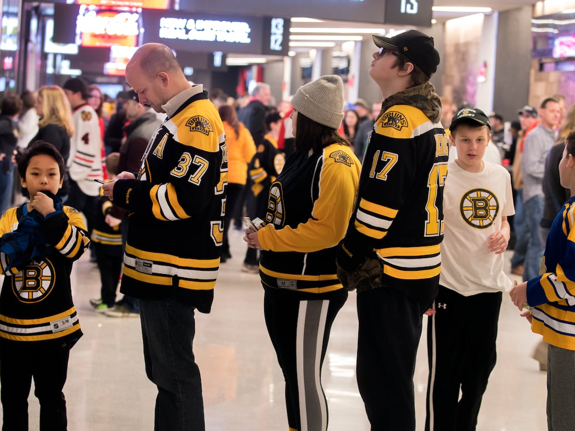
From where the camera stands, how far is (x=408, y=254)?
2.57 metres

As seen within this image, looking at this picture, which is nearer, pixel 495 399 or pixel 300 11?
pixel 495 399

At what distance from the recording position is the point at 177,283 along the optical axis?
8.76 feet

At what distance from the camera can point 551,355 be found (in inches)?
109

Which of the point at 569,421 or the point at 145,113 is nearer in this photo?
the point at 569,421

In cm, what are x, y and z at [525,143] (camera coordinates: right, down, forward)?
(237, -71, 737)

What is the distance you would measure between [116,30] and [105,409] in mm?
7827

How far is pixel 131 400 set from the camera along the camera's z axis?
3.93 metres

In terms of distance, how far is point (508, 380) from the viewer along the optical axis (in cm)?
453

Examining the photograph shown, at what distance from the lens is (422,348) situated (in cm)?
517

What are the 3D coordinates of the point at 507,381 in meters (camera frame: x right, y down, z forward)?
(1.34, 1.01, 4.52)

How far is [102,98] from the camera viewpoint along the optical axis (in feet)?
27.4

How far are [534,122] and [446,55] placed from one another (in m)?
8.17

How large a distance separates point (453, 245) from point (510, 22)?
12.1 m

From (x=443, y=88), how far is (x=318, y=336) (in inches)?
599

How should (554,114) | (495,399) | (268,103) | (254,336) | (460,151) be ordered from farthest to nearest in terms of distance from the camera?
(268,103), (554,114), (254,336), (495,399), (460,151)

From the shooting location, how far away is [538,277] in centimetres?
278

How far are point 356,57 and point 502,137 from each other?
1051 cm

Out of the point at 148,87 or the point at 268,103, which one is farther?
the point at 268,103

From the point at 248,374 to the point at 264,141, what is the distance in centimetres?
344

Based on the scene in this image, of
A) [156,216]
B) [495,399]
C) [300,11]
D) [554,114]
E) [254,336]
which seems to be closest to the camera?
[156,216]

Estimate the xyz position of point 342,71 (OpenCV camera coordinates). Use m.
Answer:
(1.64, -4.30, 21.95)

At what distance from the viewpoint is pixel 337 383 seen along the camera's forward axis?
4.32 metres
